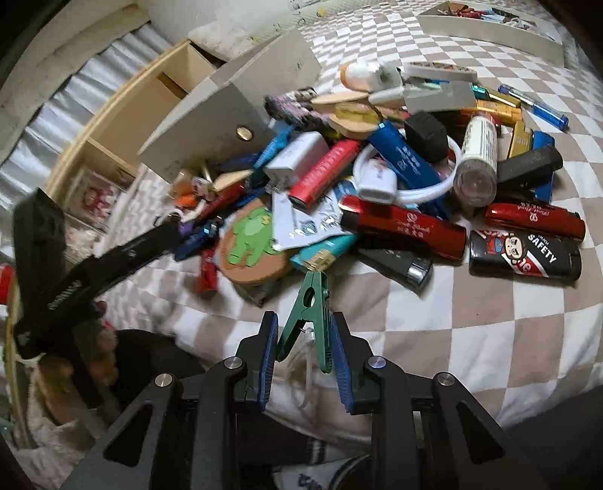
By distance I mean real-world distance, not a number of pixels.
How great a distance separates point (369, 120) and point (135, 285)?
1.315 feet

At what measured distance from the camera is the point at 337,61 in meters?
0.336

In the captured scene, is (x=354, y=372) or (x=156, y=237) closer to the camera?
(x=354, y=372)

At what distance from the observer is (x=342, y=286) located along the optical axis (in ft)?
0.487

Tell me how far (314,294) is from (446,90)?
172 millimetres

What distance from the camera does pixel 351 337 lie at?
9.2 cm

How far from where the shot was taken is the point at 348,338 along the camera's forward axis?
0.301 feet

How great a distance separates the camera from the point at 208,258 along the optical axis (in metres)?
0.227

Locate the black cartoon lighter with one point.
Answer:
(525,256)

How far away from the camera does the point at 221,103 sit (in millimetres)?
202

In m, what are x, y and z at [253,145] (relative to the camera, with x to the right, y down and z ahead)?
(-0.064, -0.142, 0.261)

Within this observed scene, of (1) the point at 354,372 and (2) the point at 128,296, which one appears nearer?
(1) the point at 354,372

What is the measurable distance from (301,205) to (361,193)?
0.168 feet

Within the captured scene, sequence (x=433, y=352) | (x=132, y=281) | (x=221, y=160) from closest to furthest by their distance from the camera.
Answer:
(x=433, y=352), (x=221, y=160), (x=132, y=281)

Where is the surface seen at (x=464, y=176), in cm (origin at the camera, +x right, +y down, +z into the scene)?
(8.2, -4.3, 9.3)

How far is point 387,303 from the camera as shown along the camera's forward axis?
5.09 inches

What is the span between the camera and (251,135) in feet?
0.807

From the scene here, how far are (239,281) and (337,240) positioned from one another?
0.259ft
